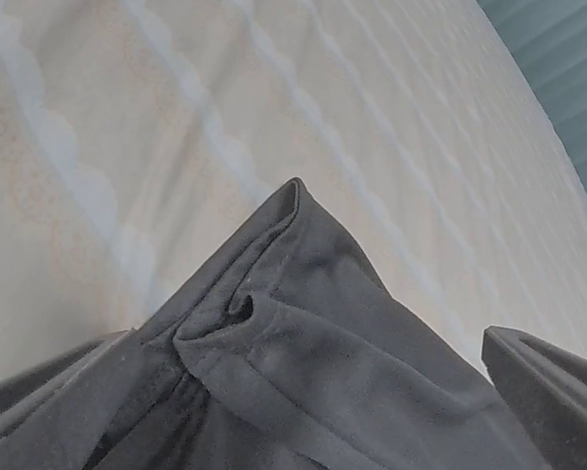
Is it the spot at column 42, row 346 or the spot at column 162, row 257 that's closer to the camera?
Closer: the spot at column 42, row 346
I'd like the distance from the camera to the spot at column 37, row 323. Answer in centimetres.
11.6 cm, roughly.
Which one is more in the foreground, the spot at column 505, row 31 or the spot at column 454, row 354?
Closer: the spot at column 454, row 354
